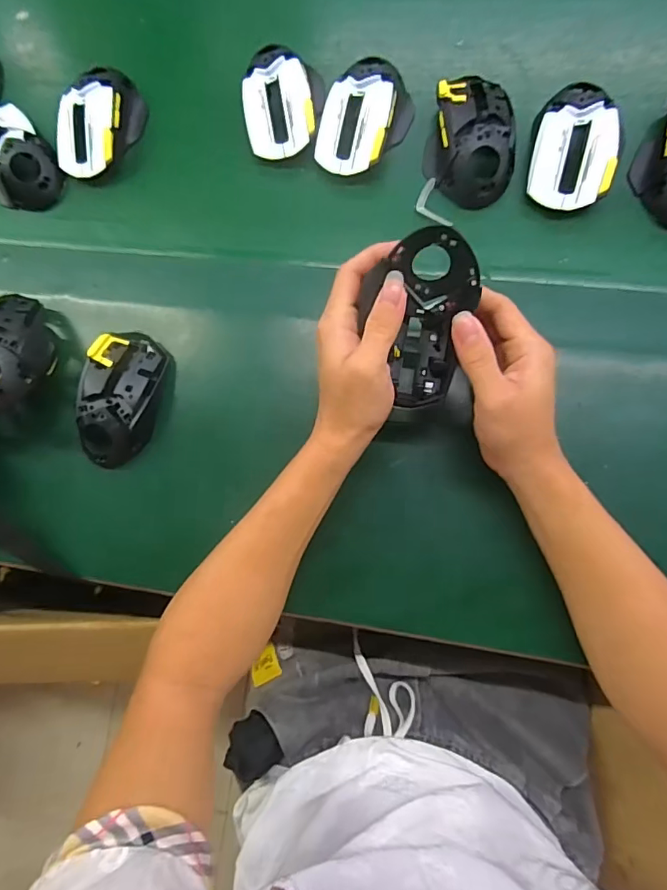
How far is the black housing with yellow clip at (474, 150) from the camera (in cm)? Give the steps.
Opposite edges: (468, 75), (469, 210)
Actual span ≈ 11.7 cm
Span in the image = √((469 - 468)² + (210 - 75)²) = 135 px
Focal length ≈ 490 px
Depth = focal length × actual span / span in the image = 490 × 11.7 / 135 = 42.5 cm
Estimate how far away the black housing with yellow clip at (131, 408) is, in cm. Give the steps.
Opposite edges: (119, 333), (119, 467)
Actual span ≈ 11.9 cm
Span in the image = 467 - 333 = 134 px
Depth = focal length × actual span / span in the image = 490 × 11.9 / 134 = 43.5 cm
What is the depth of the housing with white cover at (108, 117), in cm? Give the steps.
Opposite edges: (96, 67), (96, 180)
Actual span ≈ 10.9 cm
Span in the image = 180 - 67 = 113 px
Depth = focal length × actual span / span in the image = 490 × 10.9 / 113 = 47.3 cm
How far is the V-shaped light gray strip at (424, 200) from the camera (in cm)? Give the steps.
Opposite edges: (431, 177), (451, 227)
Actual span ≈ 4.7 cm
Span in the image = √((451 - 431)² + (227 - 177)²) = 54 px
Depth = focal length × actual span / span in the image = 490 × 4.7 / 54 = 42.6 cm
